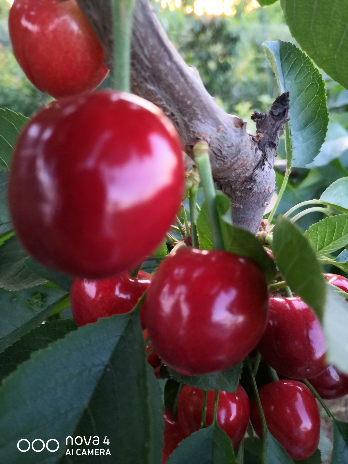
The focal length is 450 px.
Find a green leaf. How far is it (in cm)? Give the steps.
Position in the image: (300, 99)
Edges: (287, 42), (314, 157)
Size in the image = √((314 − 287)² + (157 − 42)²) = 118 px
True size ≈ 4.5 cm
Depth = focal length × true size ÷ size in the image = 450 × 4.5 ÷ 118 = 17.2 cm
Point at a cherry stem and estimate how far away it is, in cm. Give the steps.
Position in the image: (208, 191)
Edges: (199, 141), (220, 249)
Size in the image = √((220 − 199)² + (249 − 141)²) = 110 px
True size ≈ 2.4 cm
Depth = focal length × true size ÷ size in the image = 450 × 2.4 ÷ 110 = 9.8 cm
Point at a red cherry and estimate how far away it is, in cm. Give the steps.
Position in the image: (94, 183)
Edges: (55, 266), (139, 97)
Size in the image = √((139 − 55)² + (266 − 97)²) = 189 px
True size ≈ 2.8 cm
Depth = focal length × true size ÷ size in the image = 450 × 2.8 ÷ 189 = 6.7 cm
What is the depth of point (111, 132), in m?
0.066
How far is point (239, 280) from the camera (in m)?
0.091
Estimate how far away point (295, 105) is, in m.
0.173
